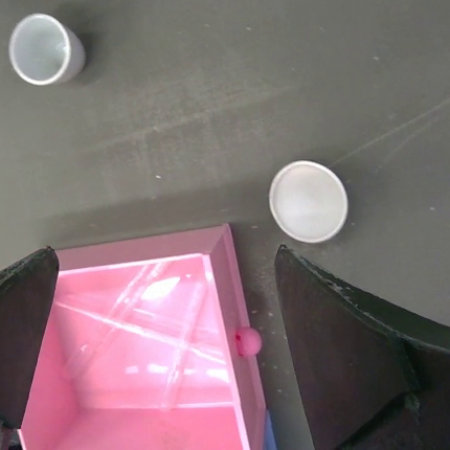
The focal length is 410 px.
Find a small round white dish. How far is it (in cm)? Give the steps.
Position in the image: (307, 194)
Opposite edges: (308, 161), (308, 242)
Apparent size = 242 - 161 = 81 px
True size ≈ 5.2 cm
Depth = focal length * true size / apparent size = 410 * 5.2 / 81 = 26.3 cm
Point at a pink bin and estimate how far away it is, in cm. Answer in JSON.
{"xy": [147, 366], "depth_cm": 33.2}
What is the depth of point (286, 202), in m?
0.275
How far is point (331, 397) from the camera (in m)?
0.098
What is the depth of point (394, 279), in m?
0.271
